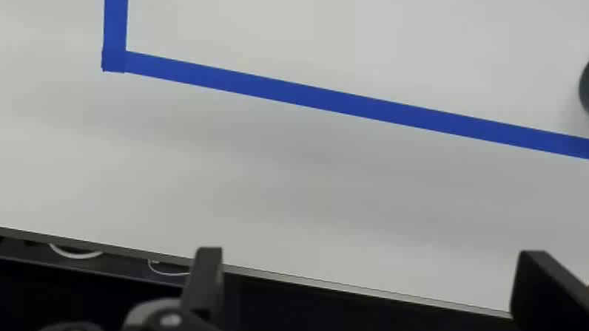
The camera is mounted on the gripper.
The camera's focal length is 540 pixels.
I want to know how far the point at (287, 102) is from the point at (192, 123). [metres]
0.109

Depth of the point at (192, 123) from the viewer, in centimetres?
60.4

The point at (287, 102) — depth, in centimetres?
59.0

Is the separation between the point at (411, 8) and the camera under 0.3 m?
no

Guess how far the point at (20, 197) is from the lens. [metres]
0.655

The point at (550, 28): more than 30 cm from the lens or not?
yes

